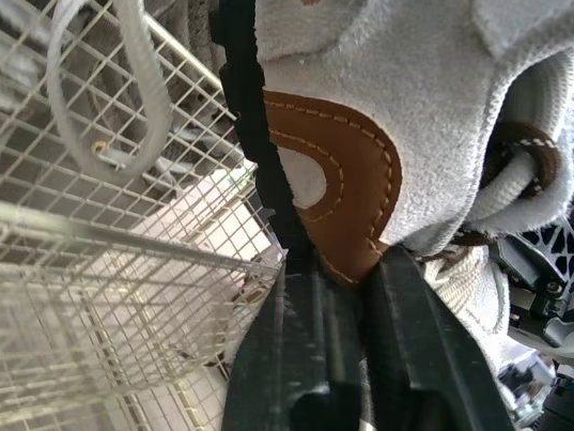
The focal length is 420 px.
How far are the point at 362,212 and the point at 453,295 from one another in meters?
0.048

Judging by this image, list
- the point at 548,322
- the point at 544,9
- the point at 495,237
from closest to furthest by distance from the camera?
the point at 544,9 < the point at 495,237 < the point at 548,322

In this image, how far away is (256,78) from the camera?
75 mm

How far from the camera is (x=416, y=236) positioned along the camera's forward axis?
0.074 meters

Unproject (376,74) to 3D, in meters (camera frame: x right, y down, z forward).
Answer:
(0.014, -0.021, 0.064)

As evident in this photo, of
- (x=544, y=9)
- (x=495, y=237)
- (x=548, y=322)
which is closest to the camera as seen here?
(x=544, y=9)

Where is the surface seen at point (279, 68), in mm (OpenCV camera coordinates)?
(-1, -24, 70)

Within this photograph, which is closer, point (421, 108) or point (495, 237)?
point (421, 108)

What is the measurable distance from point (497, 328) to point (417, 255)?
6.1cm

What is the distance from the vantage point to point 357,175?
6.8 cm

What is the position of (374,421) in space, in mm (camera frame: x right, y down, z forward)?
(14, 33, 67)

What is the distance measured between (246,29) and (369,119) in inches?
1.05

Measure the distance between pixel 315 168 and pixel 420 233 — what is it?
22 millimetres

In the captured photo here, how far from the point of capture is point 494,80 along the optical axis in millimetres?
59

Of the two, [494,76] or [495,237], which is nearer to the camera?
[494,76]

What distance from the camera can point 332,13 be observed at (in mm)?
63

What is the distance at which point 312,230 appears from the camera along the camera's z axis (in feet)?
0.241

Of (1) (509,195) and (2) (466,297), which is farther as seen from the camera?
(2) (466,297)

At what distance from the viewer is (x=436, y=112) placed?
0.063m

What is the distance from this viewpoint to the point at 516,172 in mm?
73

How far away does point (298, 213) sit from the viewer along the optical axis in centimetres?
7.5

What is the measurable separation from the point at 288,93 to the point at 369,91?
1.3 centimetres
